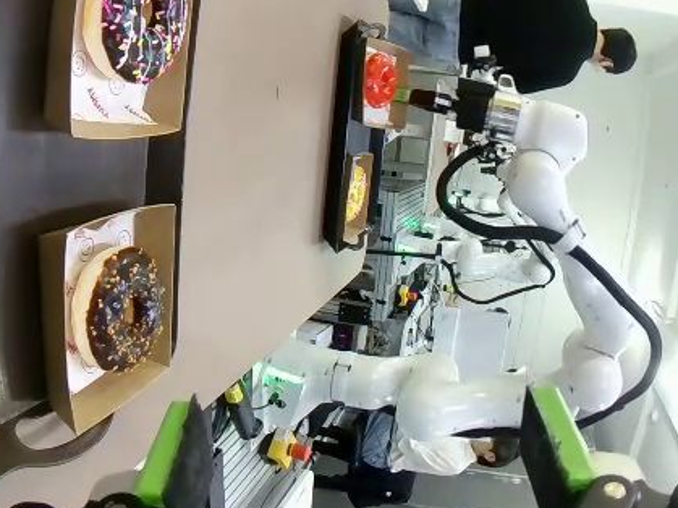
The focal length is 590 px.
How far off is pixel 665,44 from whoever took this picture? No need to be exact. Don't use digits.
Fourteen feet.
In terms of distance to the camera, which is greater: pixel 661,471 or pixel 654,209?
Pixel 654,209.
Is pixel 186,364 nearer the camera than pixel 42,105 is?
No.
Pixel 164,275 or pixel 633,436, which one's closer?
Pixel 164,275.
